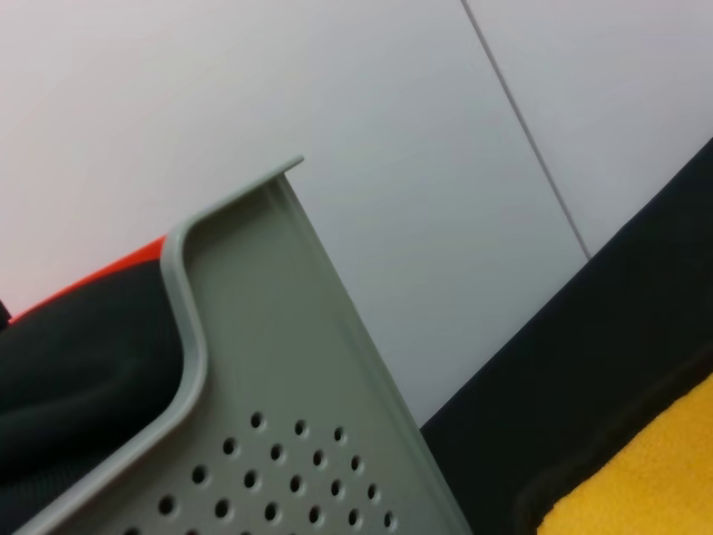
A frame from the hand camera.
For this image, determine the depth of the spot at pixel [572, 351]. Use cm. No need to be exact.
49
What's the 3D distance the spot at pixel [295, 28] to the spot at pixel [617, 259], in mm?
311
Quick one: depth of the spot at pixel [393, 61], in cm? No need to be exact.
50
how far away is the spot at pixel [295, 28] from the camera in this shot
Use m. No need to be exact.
0.47
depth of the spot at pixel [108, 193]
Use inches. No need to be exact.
16
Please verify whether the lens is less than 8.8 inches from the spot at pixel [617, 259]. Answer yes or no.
No
